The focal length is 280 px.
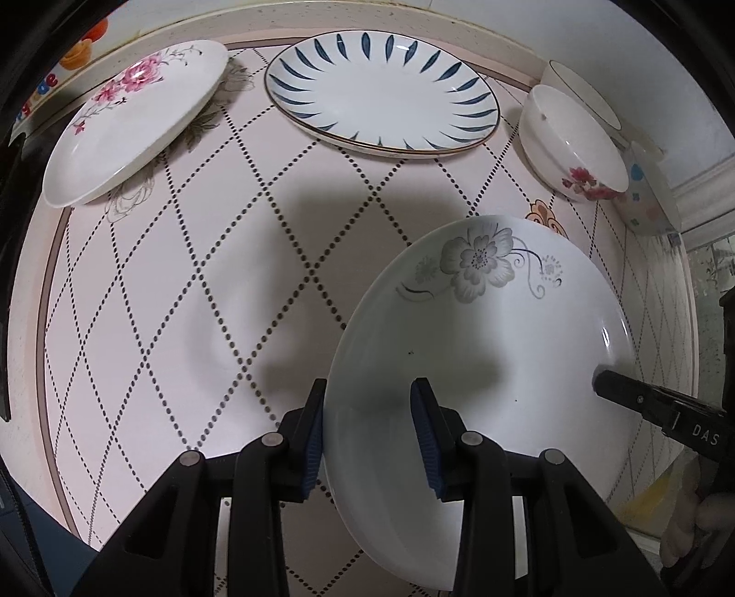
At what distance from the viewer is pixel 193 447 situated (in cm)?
11.8

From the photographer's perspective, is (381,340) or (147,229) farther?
(147,229)

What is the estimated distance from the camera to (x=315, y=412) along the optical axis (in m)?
0.086

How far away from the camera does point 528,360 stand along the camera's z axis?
5.37 inches

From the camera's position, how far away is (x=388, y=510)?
3.58 inches

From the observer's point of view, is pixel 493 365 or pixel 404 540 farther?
pixel 493 365

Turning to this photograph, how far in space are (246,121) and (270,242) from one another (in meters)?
0.109

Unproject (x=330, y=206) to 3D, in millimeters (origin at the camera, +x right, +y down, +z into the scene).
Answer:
(-21, -60, 152)

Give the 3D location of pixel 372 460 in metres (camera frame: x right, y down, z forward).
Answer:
(0.002, 0.056, 0.094)

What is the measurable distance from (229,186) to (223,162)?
0.92 inches

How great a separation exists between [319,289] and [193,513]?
118 millimetres

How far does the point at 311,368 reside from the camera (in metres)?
0.135

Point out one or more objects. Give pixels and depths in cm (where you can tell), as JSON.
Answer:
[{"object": "dotted bowl", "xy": [648, 198]}, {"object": "rose bowl", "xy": [574, 147]}, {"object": "blue-striped plate", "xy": [381, 110], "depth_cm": 17.1}, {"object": "grey flower", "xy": [479, 261], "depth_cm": 12.4}, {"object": "pink-flower plate", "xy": [133, 124]}, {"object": "patterned tablecloth", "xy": [184, 285], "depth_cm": 13.3}]

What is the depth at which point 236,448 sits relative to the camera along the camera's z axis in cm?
12.2

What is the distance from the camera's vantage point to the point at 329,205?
0.152 metres

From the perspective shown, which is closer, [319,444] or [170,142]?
[319,444]

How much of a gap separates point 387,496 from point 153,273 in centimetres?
17.1

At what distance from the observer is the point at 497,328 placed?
13.5 centimetres
